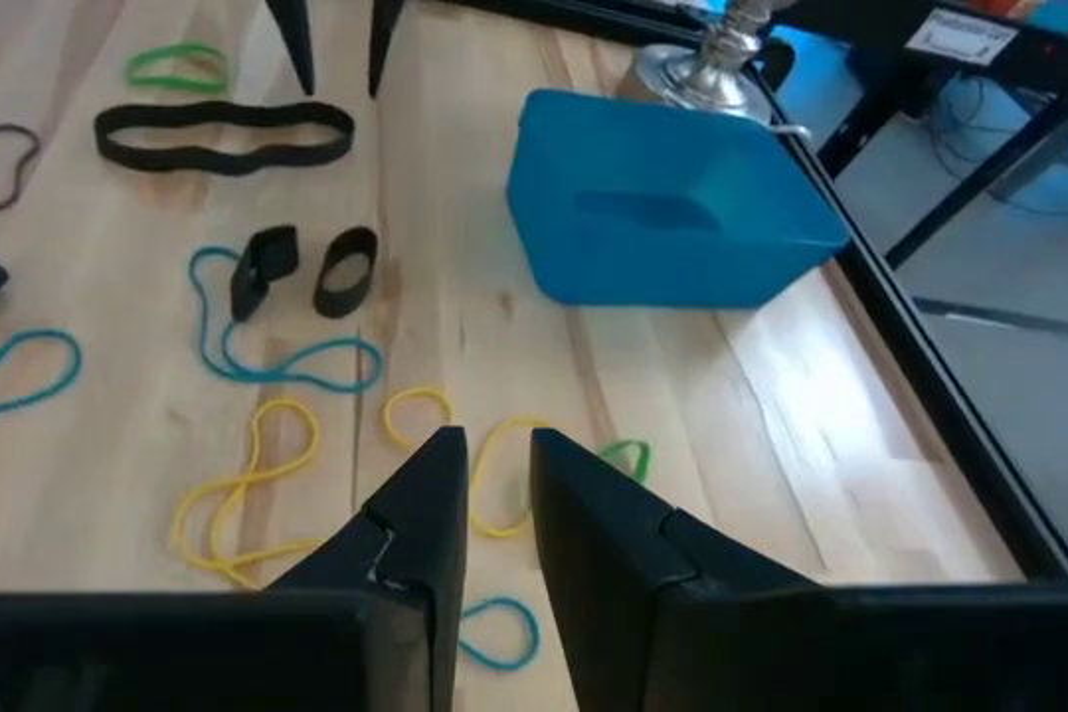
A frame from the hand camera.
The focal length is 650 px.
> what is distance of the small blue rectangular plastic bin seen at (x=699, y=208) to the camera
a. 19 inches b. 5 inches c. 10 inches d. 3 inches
a. 19 inches
